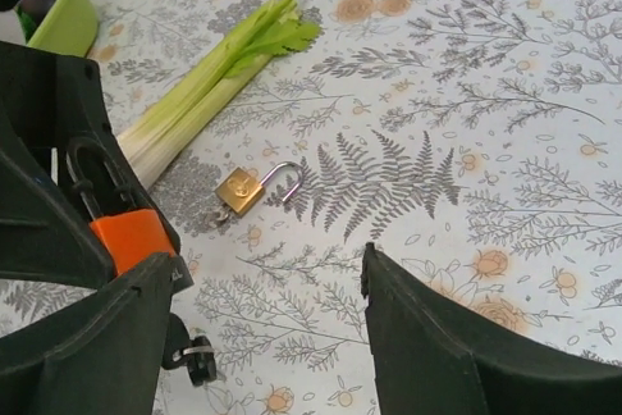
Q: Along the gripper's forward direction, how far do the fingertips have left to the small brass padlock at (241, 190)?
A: approx. 0.201 metres
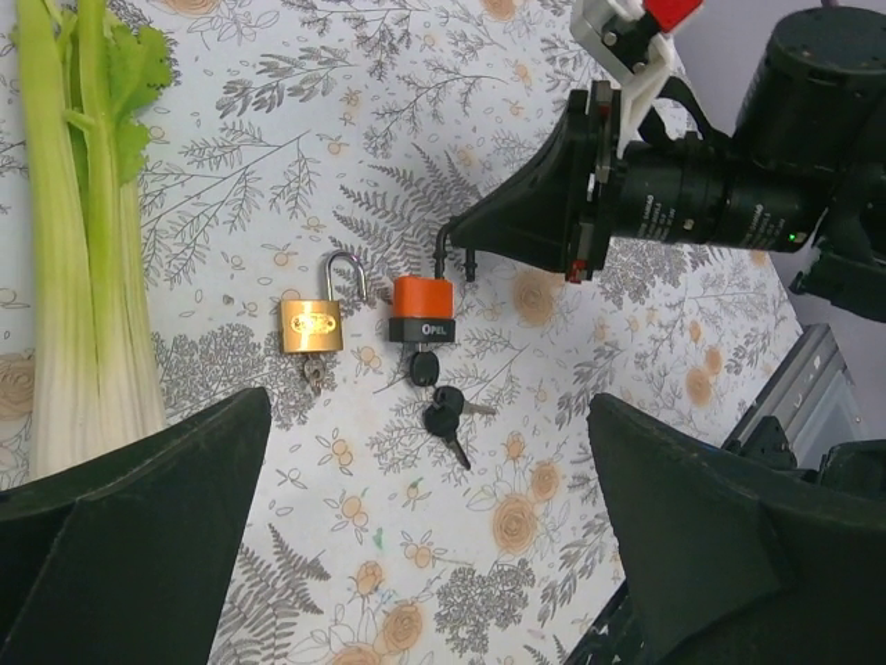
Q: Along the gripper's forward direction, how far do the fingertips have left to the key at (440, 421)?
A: approx. 0.106 metres
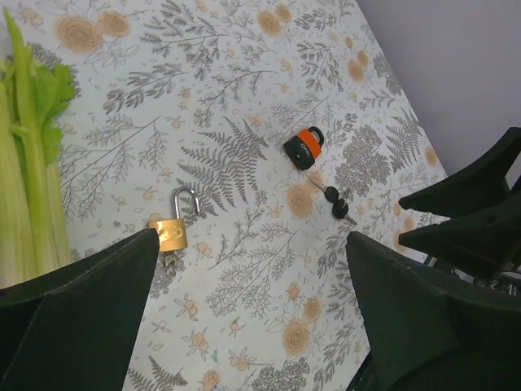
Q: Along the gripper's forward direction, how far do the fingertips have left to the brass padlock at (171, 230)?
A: approx. 0.099 metres
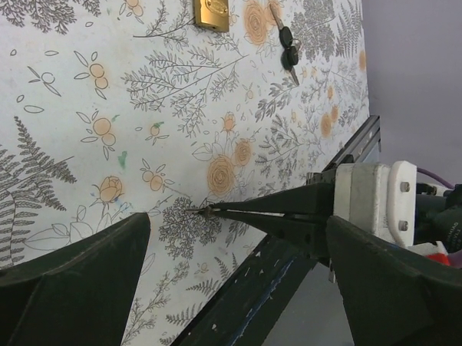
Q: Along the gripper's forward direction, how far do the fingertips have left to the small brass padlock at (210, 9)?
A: approx. 0.198 metres
